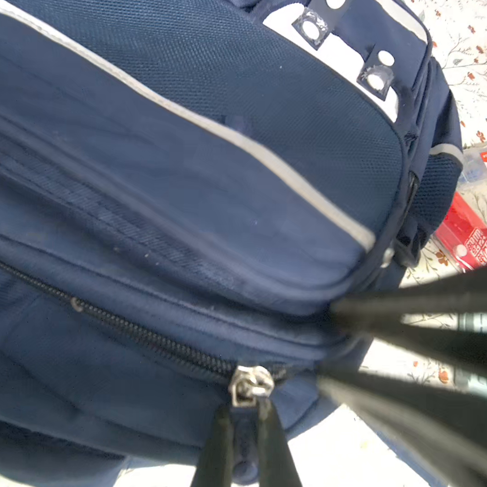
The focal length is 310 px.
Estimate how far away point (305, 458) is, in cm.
23.1
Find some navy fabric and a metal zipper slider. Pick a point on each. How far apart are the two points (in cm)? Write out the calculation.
Navy fabric: at (8, 158), depth ≈ 10.4 cm
Metal zipper slider: at (253, 384), depth ≈ 9.3 cm
Offset in the image plane ≈ 10.5 cm
Depth offset = 10.4 − 9.3 = 1.1 cm
Total distance = √(offset in the image plane² + depth offset²) = √(10.5² + 1.1²) = 10.6 cm
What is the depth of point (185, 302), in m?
0.099
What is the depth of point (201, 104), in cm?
13.3
